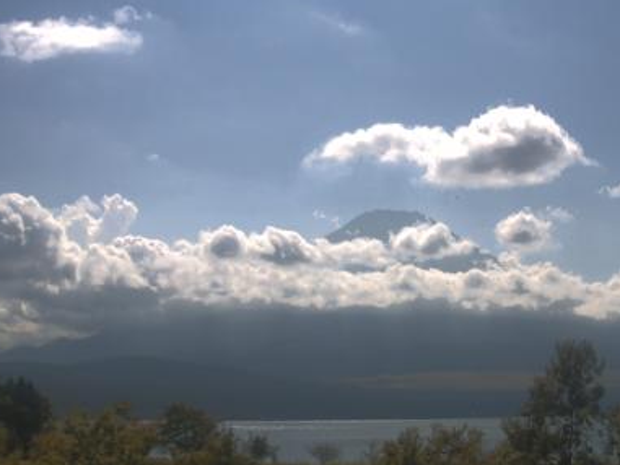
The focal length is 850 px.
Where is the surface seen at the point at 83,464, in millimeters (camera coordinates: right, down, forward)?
(-7131, 7375, 27534)

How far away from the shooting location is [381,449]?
121ft

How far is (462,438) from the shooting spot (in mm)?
39768

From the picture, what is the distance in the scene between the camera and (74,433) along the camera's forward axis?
34.2 metres

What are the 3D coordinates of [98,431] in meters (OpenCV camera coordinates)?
(-7.83, 7.45, 32.33)

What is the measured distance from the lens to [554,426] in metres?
43.2

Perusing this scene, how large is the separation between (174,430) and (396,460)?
158 feet

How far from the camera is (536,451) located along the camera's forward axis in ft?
138

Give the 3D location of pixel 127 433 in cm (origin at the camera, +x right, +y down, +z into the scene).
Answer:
(-719, 801, 3438)

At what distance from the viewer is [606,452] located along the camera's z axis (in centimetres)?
4530

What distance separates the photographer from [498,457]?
43.5m

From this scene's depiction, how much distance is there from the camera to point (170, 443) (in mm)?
76918

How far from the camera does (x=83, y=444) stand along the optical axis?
30.4 metres
